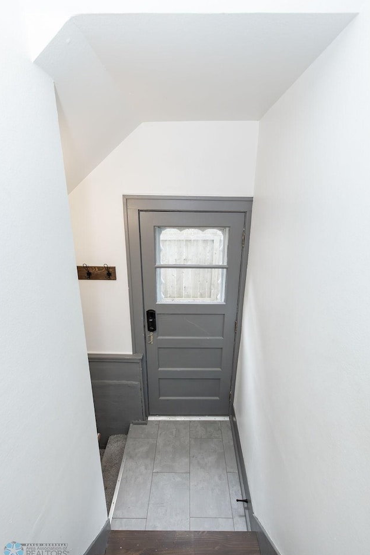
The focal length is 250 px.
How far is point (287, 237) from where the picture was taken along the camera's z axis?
1.14 metres

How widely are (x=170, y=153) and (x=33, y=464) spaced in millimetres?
1745

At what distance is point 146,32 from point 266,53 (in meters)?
0.42

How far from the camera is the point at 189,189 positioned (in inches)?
69.8

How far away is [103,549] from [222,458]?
3.34 ft

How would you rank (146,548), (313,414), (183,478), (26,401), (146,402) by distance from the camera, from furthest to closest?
(146,402) > (183,478) > (146,548) > (313,414) > (26,401)

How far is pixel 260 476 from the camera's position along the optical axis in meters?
1.47

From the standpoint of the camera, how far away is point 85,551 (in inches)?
44.4

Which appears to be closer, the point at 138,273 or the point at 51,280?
the point at 51,280

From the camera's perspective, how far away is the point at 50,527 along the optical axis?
2.69ft

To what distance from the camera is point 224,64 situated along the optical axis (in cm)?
95

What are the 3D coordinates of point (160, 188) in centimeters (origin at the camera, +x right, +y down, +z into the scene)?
(-18, -64, 177)

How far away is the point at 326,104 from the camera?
0.82m

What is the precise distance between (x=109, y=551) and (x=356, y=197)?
2.13 meters

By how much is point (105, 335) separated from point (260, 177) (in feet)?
5.61

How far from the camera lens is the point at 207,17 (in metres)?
0.71

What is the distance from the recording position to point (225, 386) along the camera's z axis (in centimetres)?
231

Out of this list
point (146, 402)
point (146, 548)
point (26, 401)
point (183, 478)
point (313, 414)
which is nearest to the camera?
point (26, 401)

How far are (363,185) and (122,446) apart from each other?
2.60 metres

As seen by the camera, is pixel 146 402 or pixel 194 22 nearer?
pixel 194 22

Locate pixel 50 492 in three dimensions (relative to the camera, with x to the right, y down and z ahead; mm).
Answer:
(-447, 716, 816)

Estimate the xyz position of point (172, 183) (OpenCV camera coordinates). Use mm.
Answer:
(-87, -669, 1757)

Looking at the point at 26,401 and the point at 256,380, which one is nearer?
the point at 26,401
